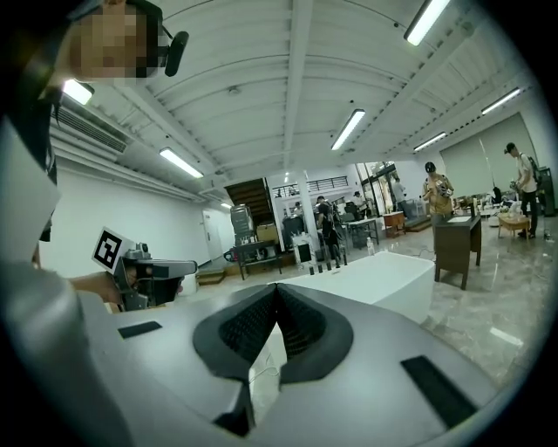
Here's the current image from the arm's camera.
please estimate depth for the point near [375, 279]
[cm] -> Approx. 89 centimetres.
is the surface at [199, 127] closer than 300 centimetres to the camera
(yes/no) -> Yes.
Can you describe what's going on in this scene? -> A gripper with dark, textured pads fills the foreground, and a white surface lies just beyond it. Behind that is a large white-walled room with tables, equipment and several people standing around. Someone is close to the camera at the upper left, near a device bearing a black and white square marker.
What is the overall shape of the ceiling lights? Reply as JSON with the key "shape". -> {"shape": "long, narrow rectangle"}
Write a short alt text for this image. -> A fisheye view past a gripper's jaws into a bright workshop where several people are standing.
